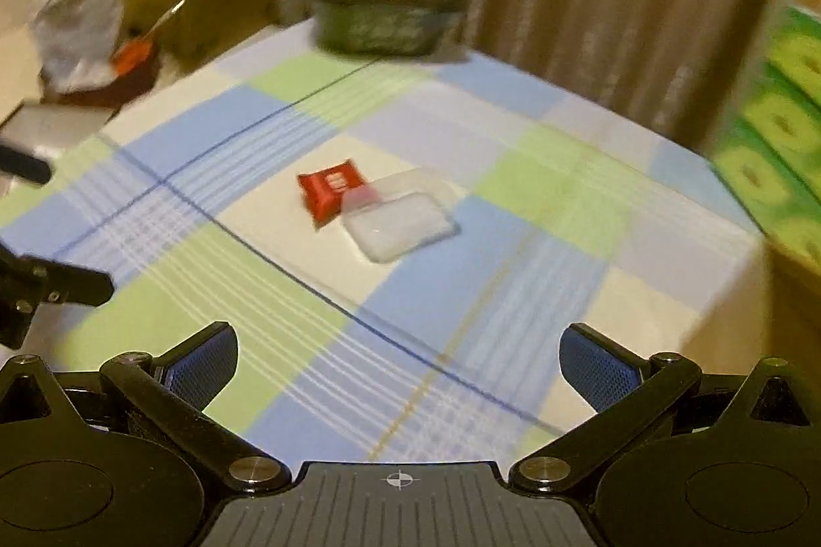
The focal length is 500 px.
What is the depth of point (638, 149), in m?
0.54
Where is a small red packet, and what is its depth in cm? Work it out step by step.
Location: (325, 188)
Opposite edges: (304, 203), (358, 172)
Size in pixels = √((358 − 304)² + (203 − 172)²) = 62 px
Physical size ≈ 5.2 cm
Distance from the camera = focal length × physical size / size in pixels = 500 × 5.2 / 62 = 41.9 cm
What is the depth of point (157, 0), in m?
0.99
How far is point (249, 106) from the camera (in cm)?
48.9
